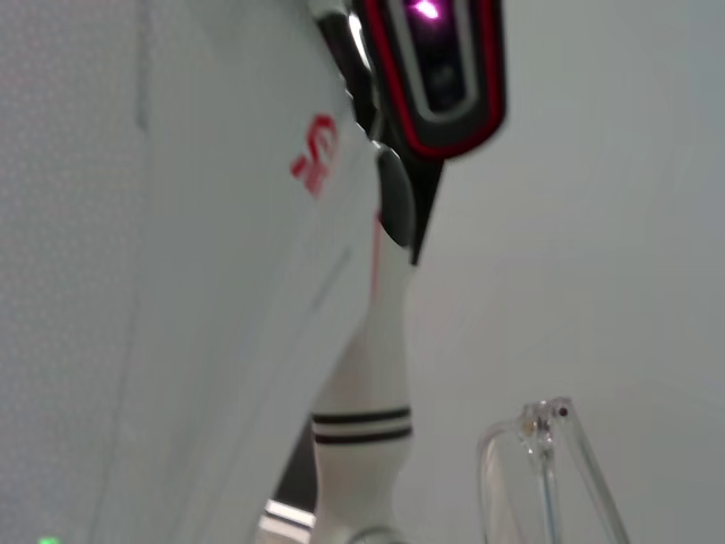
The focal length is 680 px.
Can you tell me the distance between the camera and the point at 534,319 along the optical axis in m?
0.767

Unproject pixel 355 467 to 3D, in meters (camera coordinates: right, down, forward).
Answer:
(-0.010, 0.120, 0.429)

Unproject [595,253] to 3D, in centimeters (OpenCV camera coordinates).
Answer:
(25.2, -2.4, 77.3)

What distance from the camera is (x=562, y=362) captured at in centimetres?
74.8

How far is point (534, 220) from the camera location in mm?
797

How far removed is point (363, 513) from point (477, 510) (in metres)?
0.328

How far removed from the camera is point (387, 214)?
1.356ft

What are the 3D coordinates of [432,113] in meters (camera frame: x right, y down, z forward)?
(0.024, -0.063, 0.270)

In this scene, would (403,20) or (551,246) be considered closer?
(403,20)

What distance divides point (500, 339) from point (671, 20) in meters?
0.436

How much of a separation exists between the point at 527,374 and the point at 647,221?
21.8 centimetres

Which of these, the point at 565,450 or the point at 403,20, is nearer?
the point at 403,20

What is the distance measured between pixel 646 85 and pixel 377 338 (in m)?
0.566

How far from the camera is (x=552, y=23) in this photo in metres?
0.860

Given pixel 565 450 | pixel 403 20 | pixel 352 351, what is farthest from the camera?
pixel 565 450

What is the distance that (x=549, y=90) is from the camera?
0.837m

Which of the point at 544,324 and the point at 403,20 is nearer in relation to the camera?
the point at 403,20

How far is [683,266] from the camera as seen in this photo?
0.749 metres

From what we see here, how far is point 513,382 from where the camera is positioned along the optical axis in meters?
0.752

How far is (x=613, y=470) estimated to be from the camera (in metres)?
0.709

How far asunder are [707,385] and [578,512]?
0.186 metres

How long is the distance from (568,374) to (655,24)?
0.436 meters

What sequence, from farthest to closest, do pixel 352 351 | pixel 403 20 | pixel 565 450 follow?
pixel 565 450 → pixel 352 351 → pixel 403 20
